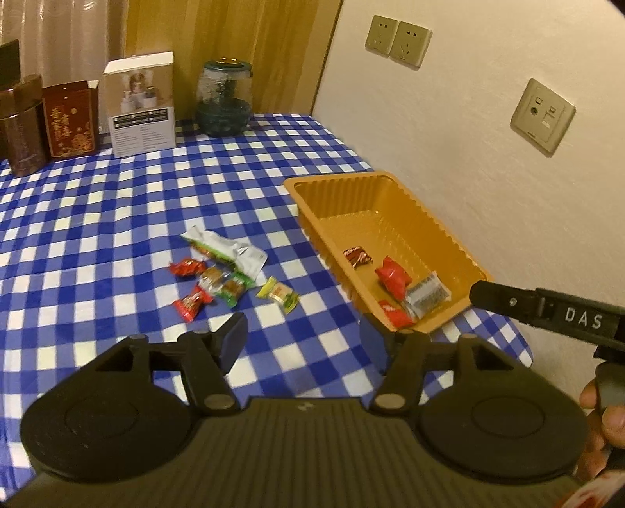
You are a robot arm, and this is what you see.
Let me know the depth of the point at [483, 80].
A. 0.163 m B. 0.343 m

B

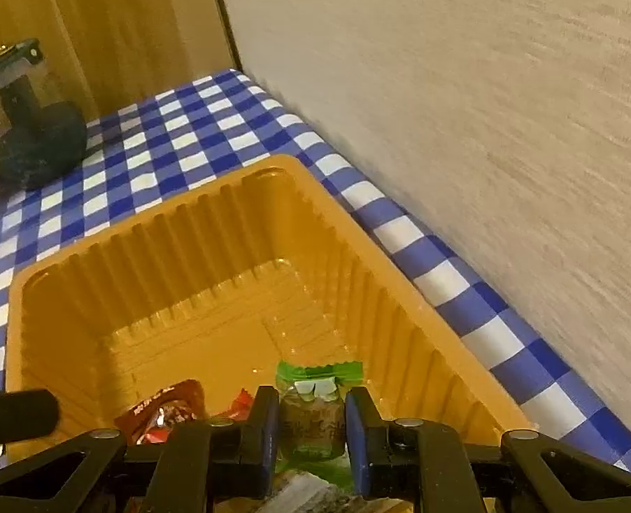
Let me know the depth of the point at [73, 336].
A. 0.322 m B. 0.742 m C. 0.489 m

A

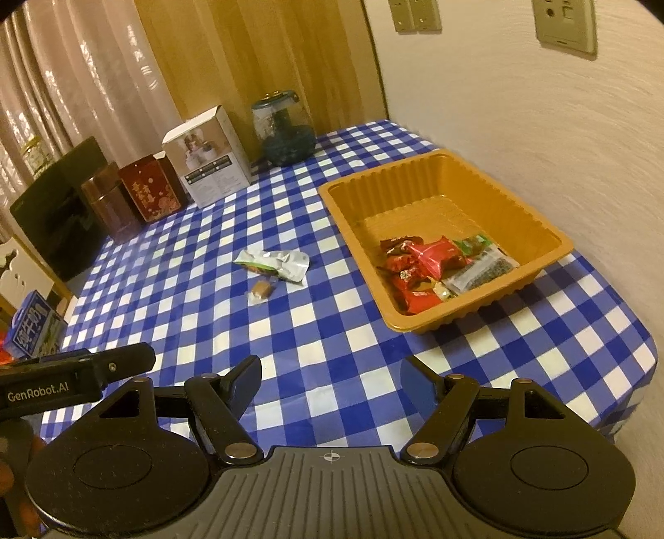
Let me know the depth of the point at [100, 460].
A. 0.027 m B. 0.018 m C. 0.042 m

C

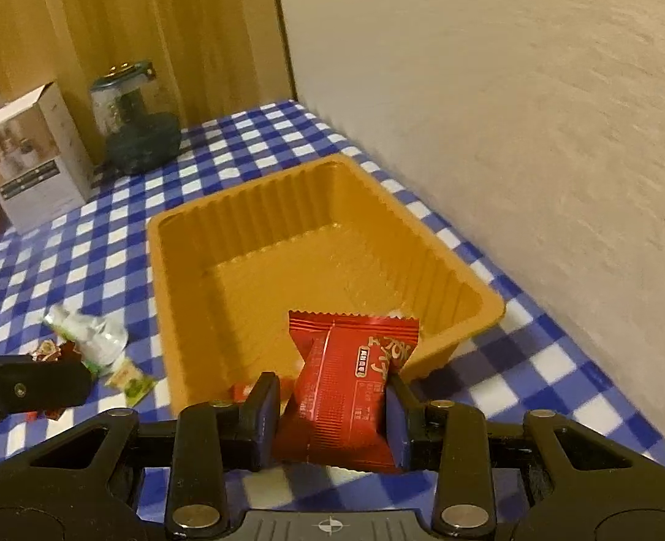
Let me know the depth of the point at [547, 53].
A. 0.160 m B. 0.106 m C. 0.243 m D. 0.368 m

C

